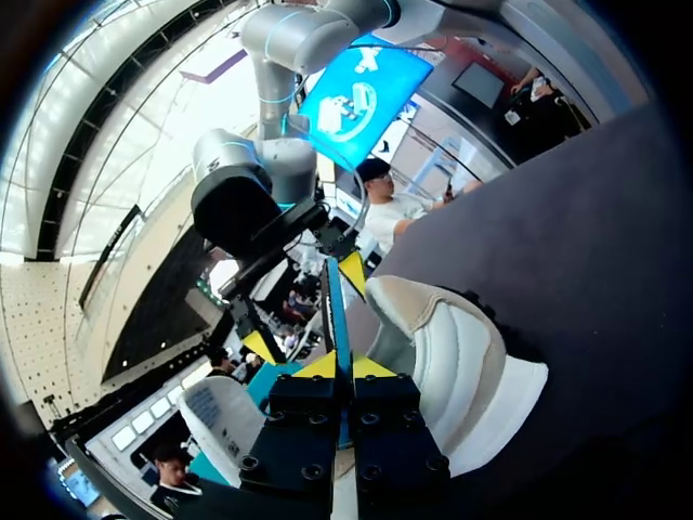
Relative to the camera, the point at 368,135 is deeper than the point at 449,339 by one hundred thirty centimetres.
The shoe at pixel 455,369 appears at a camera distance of eight centimetres.
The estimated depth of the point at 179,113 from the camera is two hundred ninety-four centimetres.
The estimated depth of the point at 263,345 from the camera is eighteen centimetres.
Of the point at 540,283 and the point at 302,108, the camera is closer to the point at 540,283.
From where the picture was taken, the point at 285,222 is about twenty centimetres away.
